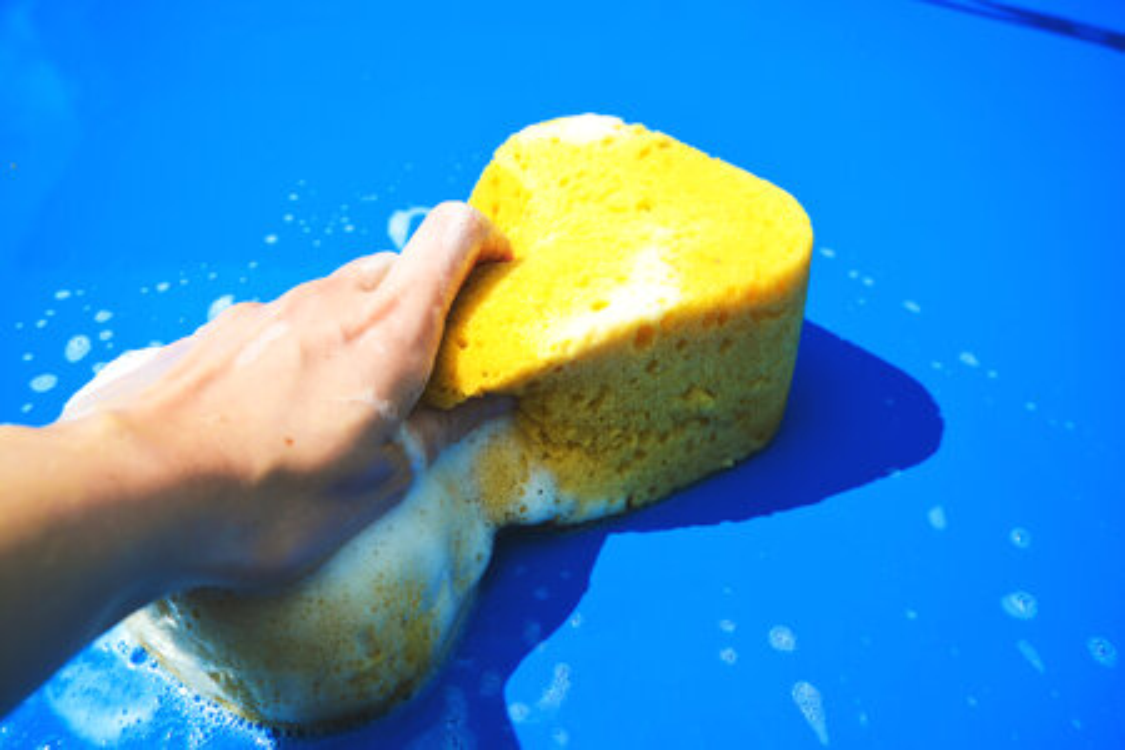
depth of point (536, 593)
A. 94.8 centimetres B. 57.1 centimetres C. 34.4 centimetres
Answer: C. 34.4 centimetres
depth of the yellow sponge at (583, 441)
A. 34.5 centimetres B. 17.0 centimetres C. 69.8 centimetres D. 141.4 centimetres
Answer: A. 34.5 centimetres
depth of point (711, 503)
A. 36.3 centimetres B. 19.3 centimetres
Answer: A. 36.3 centimetres
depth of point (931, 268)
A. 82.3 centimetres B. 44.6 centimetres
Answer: B. 44.6 centimetres
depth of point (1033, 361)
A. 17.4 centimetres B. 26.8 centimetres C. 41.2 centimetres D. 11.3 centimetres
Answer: C. 41.2 centimetres
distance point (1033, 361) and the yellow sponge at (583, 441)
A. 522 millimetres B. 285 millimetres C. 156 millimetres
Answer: C. 156 millimetres
